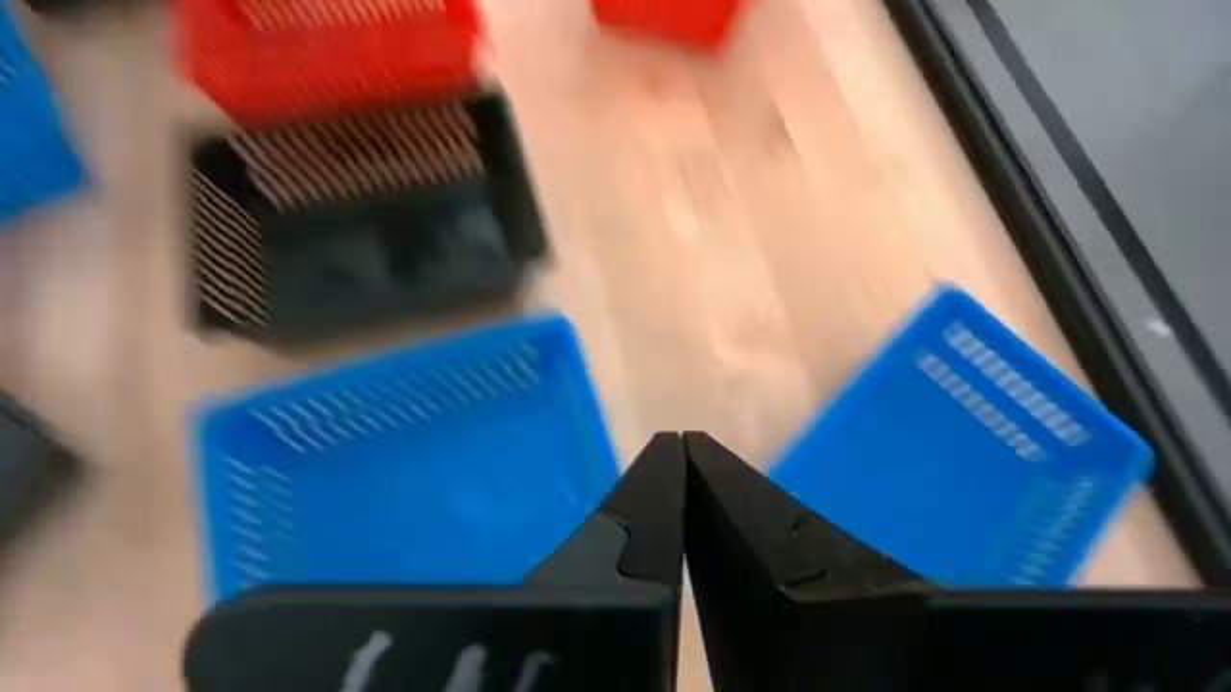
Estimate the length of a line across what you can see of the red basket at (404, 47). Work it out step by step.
Actual span: about 13.8 cm
Edges: (181, 63), (472, 63)
Apparent span = 472 - 181 = 291 px
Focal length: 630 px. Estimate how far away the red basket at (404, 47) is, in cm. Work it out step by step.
Depth = focal length * actual span / apparent span = 630 * 13.8 / 291 = 29.9 cm
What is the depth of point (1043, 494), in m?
0.299
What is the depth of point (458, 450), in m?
0.289
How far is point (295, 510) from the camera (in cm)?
26.4
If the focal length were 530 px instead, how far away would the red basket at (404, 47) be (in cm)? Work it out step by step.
Depth = focal length * actual span / apparent span = 530 * 13.8 / 291 = 25.1 cm
